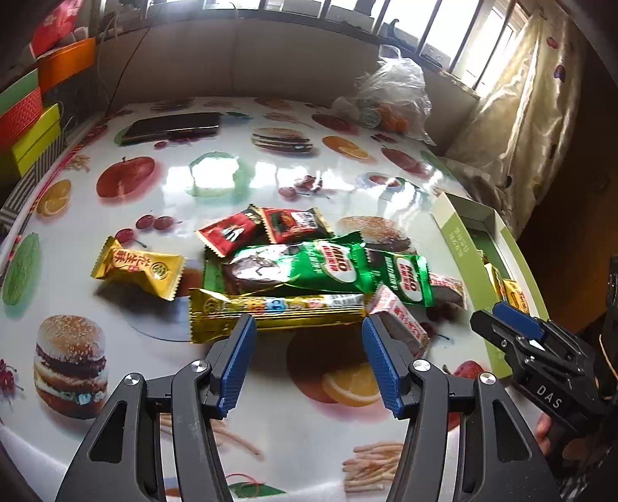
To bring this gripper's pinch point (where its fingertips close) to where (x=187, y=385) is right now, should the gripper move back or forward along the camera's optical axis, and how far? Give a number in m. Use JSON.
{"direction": "back", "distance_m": 0.066}

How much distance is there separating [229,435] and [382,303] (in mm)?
138

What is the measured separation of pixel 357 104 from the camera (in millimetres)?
419

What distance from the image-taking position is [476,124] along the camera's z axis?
531 mm

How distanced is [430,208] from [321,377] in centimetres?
27.7

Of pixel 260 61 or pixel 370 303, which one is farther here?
pixel 260 61

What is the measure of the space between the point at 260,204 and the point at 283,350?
0.140 metres

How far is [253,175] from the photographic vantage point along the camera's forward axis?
25.2cm

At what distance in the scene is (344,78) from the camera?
45.3cm

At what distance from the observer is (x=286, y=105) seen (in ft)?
1.382

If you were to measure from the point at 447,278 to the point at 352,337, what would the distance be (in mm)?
116

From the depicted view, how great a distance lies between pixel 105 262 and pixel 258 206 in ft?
0.501

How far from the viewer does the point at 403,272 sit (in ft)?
0.632

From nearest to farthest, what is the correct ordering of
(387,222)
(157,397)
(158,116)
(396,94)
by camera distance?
1. (157,397)
2. (387,222)
3. (158,116)
4. (396,94)

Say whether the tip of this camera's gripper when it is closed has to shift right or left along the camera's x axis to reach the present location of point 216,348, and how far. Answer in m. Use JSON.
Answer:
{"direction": "left", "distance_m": 0.037}

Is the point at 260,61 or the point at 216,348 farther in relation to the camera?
the point at 260,61

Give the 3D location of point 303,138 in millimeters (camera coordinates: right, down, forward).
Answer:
(-5, -190, 339)

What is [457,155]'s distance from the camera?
2.026 feet

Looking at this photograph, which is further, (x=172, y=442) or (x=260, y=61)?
(x=260, y=61)

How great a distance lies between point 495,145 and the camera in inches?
21.28

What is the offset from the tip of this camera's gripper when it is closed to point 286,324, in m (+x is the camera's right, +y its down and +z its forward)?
(-0.013, 0.006, 0.013)

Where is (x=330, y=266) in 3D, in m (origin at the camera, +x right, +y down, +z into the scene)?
(0.017, 0.005, 0.171)

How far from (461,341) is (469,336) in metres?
0.016

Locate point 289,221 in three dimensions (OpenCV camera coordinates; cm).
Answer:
(-1.5, -3.2, 20.0)

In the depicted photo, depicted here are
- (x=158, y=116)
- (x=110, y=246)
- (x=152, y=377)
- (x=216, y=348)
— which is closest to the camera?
(x=216, y=348)

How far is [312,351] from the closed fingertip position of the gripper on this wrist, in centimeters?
3.9

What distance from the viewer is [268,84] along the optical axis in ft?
1.419
